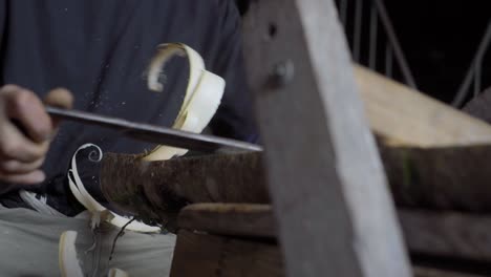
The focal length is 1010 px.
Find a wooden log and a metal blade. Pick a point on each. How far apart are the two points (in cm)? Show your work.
Wooden log: pixel (180, 183), depth ≈ 126.4 cm
Metal blade: pixel (155, 133), depth ≈ 116.0 cm
Offset across the image ≈ 6.5 cm
Depth offset = 126.4 − 116.0 = 10.4 cm
Straight-line distance = √(offset across the image² + depth offset²) = √(6.5² + 10.4²) = 12.3 cm
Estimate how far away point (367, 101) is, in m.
0.976
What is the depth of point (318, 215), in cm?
93.9
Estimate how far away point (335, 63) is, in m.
0.953
